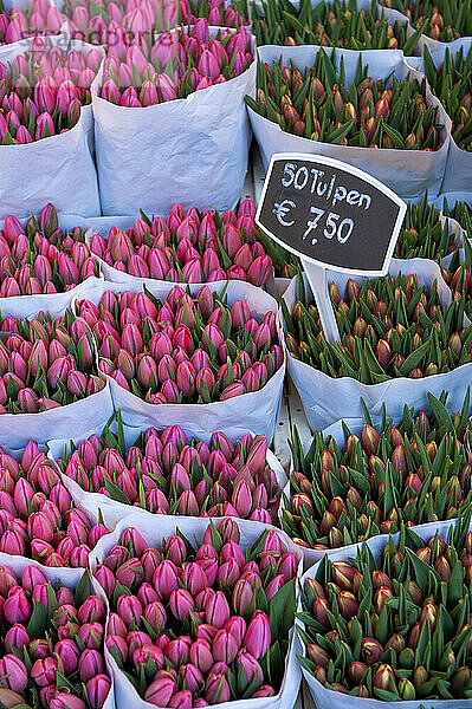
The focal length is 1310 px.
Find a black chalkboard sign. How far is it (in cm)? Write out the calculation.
Pixel: (330, 213)
Edge pixels: (265, 181), (394, 245)
Size in the image = sqrt((394 - 265)^2 + (245 - 181)^2) = 144 px
Actual size: about 17.3 cm
Depth = focal length * actual size / size in the image = 1310 * 17.3 / 144 = 157.4 cm
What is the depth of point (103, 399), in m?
1.639
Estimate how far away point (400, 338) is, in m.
1.657
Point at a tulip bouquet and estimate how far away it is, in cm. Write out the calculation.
Pixel: (178, 473)
Edge pixels: (57, 461), (279, 485)
Size in the image = sqrt((279 - 57)^2 + (485 - 461)^2) = 223 px
Actual size: about 26.6 cm
Depth = focal length * actual size / size in the image = 1310 * 26.6 / 223 = 156.3 cm
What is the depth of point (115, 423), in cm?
166.3
